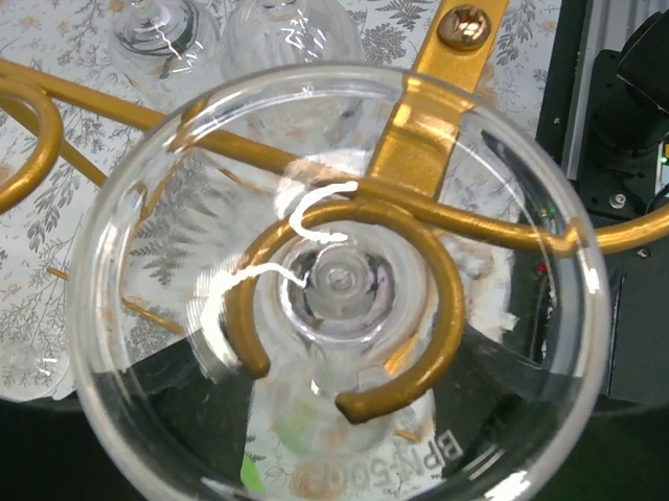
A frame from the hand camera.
farther one between the spot at pixel (406, 171) and the spot at pixel (360, 22)	spot at pixel (360, 22)
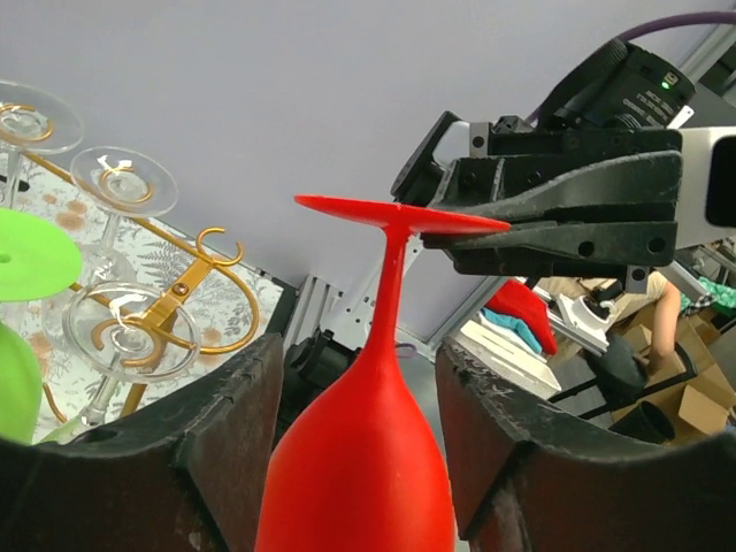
farther one between the spot at pixel (339, 491) and the spot at pixel (612, 44)	spot at pixel (612, 44)
